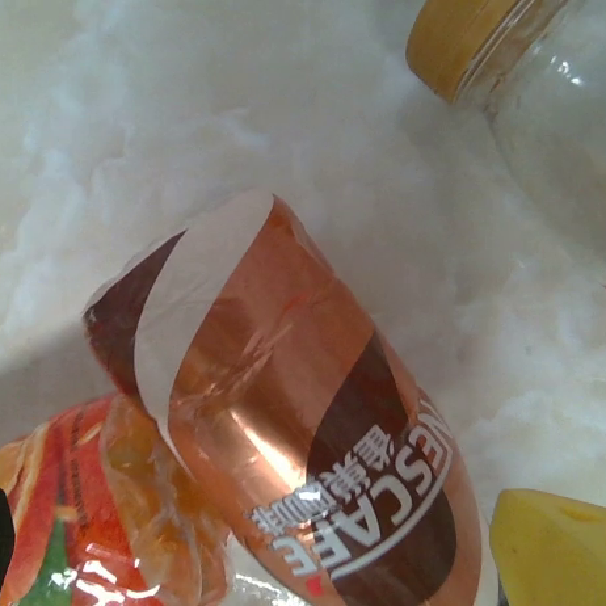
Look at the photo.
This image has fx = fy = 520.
Input: Taking rightward in the camera view as positive, is the sideways position of the yellow-capped bottle seen at (484, 54) minus that of the gripper negative or positive?
Output: positive
Input: From the camera's view, is it untrue that the coffee bottle seen at (314, 434) is not to the right of the yellow-capped bottle seen at (484, 54)?
Output: no
Input: If you stuck a marker halfway between the coffee bottle seen at (314, 434) and the orange juice bottle seen at (66, 538), which side of the marker would the orange juice bottle seen at (66, 538) be on, right or left?
Output: left
